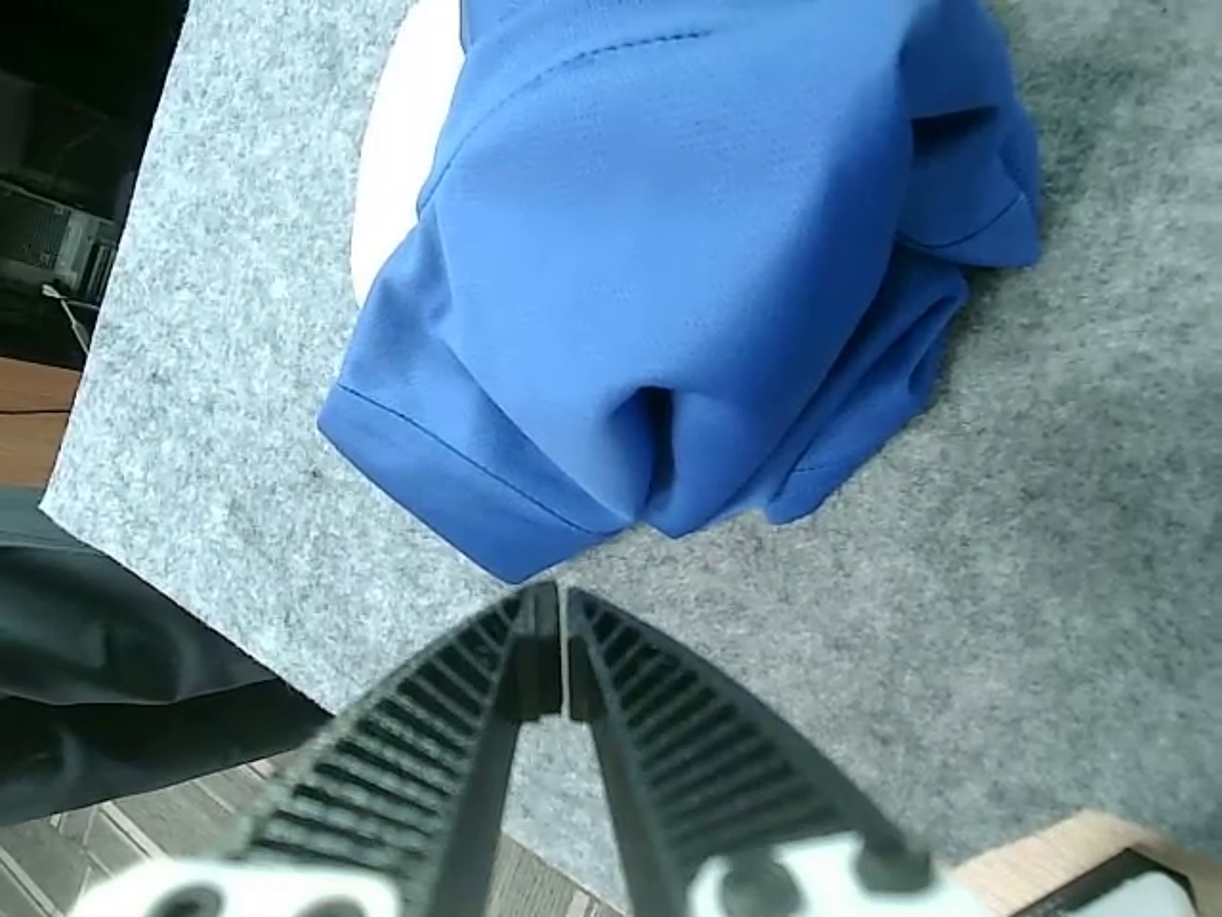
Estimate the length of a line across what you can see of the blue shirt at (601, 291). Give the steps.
Physical size ≈ 15.7 cm
Edge pixels: (356, 291), (967, 291)
Size in the image = 967 − 356 = 611 px
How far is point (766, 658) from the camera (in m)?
0.24
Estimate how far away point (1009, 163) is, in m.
0.20
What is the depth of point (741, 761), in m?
0.09
